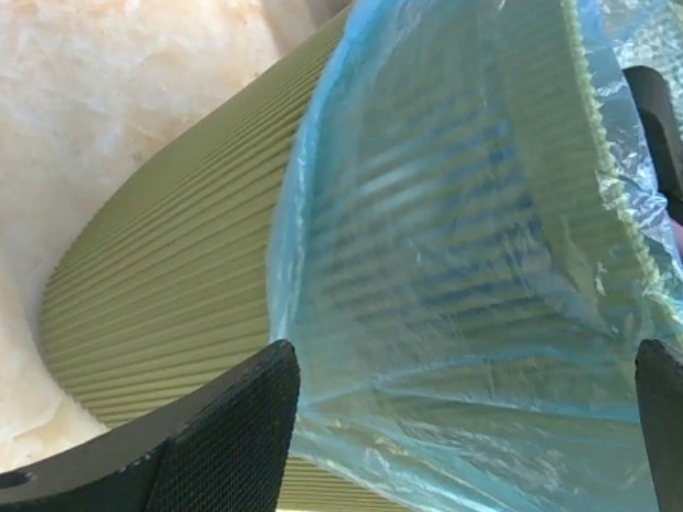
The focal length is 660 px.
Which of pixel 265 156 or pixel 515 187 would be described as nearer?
pixel 515 187

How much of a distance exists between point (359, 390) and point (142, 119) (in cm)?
28.7

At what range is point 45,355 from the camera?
0.35m

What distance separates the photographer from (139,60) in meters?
0.44

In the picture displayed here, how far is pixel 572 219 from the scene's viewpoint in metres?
0.15

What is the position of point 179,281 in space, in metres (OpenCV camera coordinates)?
(-0.058, 0.010, 0.257)

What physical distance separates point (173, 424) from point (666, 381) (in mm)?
87

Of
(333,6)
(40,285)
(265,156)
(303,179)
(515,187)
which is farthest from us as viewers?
(333,6)

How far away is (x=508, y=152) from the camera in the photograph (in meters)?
0.15

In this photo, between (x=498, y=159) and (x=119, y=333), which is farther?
(x=119, y=333)

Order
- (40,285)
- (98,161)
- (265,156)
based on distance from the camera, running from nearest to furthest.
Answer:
1. (265,156)
2. (40,285)
3. (98,161)

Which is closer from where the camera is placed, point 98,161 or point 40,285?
point 40,285

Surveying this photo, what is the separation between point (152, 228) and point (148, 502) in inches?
8.02

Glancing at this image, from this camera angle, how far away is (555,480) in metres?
0.17

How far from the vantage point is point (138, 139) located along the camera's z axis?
16.60 inches

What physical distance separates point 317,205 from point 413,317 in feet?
0.14

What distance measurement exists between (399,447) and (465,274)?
2.44 inches

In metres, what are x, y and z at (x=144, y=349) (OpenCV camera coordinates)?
(-0.077, 0.037, 0.282)

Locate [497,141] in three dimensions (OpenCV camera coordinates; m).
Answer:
(0.038, -0.028, 0.155)

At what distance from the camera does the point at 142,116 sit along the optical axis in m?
0.43

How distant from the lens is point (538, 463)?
0.17 metres

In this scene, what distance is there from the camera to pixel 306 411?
214 millimetres

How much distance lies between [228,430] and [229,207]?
13.5 cm
